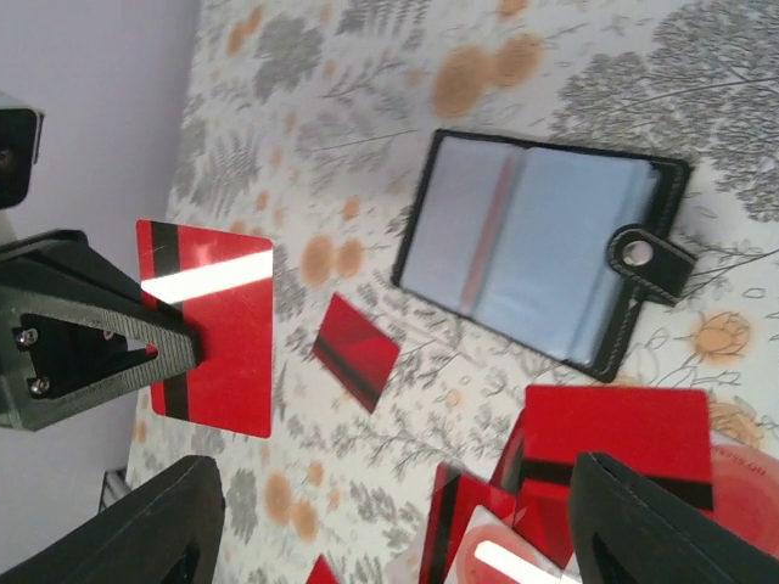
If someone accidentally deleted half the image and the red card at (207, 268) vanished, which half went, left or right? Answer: left
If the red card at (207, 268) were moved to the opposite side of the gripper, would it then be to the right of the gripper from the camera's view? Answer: yes
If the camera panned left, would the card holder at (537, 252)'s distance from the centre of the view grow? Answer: yes
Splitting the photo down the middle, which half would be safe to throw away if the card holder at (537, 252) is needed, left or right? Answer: left
